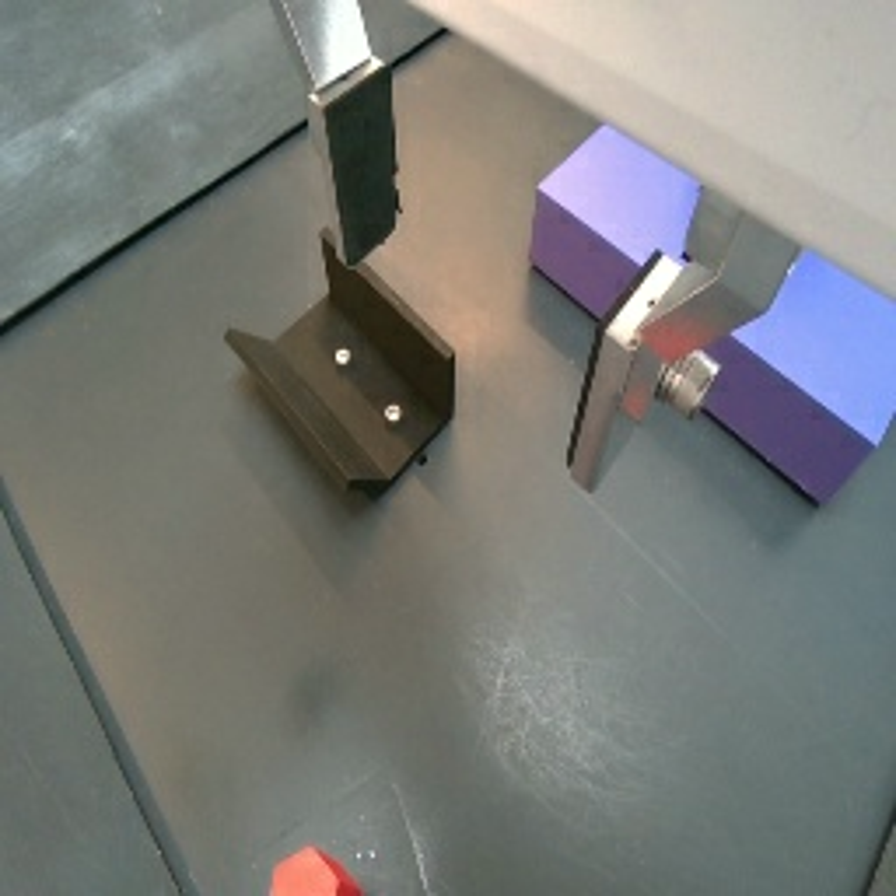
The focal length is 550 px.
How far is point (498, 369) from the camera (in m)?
0.376
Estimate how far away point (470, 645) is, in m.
0.296
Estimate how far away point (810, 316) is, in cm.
32.3
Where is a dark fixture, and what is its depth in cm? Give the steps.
Pixel: (344, 383)
Edges: (298, 321), (424, 447)
Span in pixels = sqrt((424 - 298)^2 + (447 - 321)^2) = 178 px
True span: about 11.9 cm
Distance = focal length * true span / span in pixels = 550 * 11.9 / 178 = 36.8 cm
